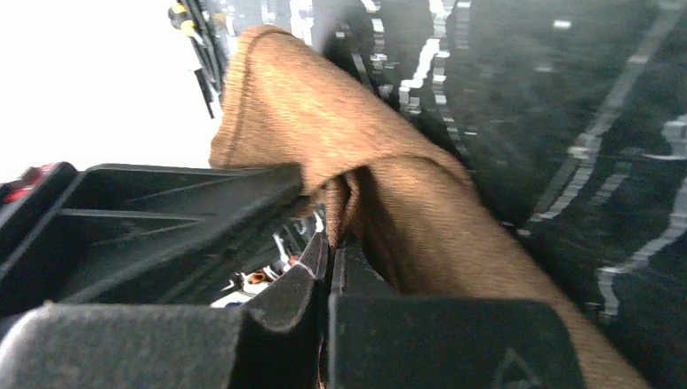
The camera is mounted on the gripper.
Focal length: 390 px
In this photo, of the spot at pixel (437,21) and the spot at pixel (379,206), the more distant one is the spot at pixel (379,206).
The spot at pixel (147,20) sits 19.2 in from the camera.
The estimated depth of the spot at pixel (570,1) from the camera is 2.4 in.
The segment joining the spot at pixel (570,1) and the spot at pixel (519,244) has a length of 2.2 in.
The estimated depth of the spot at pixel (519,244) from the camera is 3.7 in.
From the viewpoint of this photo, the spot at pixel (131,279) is 4.2 in away.
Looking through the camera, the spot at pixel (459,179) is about 3.9 in away.
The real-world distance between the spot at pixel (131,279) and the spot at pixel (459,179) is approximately 3.6 in.
